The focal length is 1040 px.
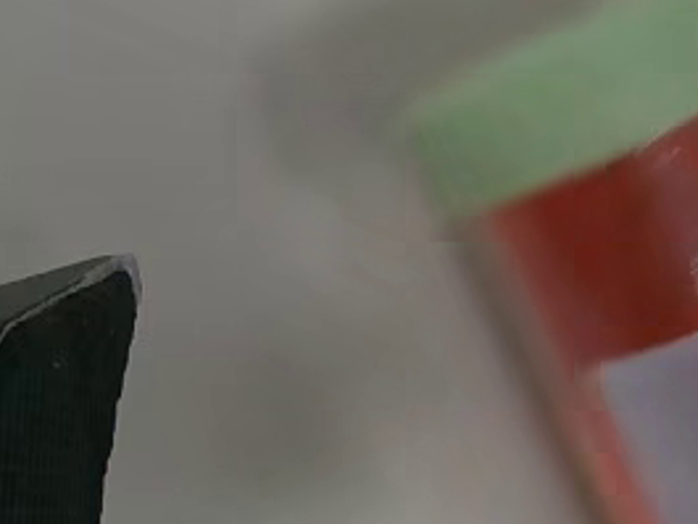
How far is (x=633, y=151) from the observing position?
0.099 metres

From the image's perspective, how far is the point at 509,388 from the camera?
0.427 feet

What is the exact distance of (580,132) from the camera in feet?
0.326

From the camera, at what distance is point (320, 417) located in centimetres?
13.1

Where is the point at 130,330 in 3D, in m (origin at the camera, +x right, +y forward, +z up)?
(-0.020, 0.099, -0.006)

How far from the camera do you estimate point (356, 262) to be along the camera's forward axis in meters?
0.129

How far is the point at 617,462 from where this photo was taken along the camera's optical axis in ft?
0.350

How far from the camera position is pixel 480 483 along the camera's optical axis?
131 mm

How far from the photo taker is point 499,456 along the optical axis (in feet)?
0.429

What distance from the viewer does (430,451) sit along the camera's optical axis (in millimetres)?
131

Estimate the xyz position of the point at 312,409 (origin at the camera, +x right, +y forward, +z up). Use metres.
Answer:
(-0.004, 0.131, -0.018)
